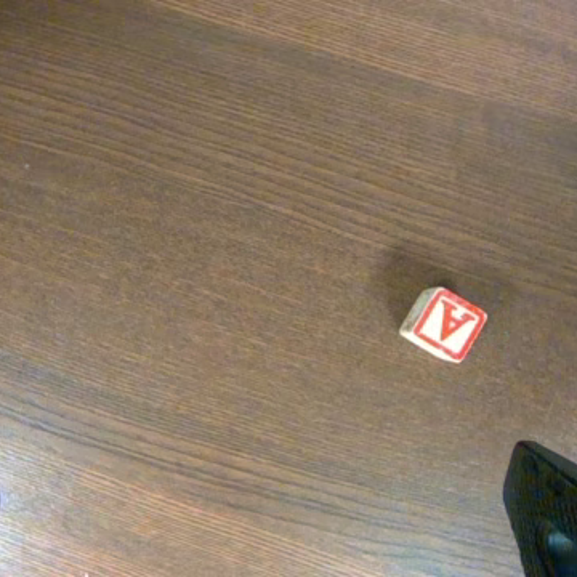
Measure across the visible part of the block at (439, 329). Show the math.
Physical span ≈ 3.2 cm
Endpoints: (428, 350), (458, 297)
Span in pixels = √((458 − 428)² + (350 − 297)²) = 61 px
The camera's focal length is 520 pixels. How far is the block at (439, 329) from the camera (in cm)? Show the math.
Distance = focal length × physical span ÷ span in pixels = 520 × 3.2 ÷ 61 = 27.3 cm
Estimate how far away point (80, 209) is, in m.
0.32
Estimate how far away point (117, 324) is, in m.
0.31
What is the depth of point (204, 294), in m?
0.31
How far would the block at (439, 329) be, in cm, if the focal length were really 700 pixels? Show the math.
Distance = focal length × physical span ÷ span in pixels = 700 × 3.2 ÷ 61 = 36.7 cm
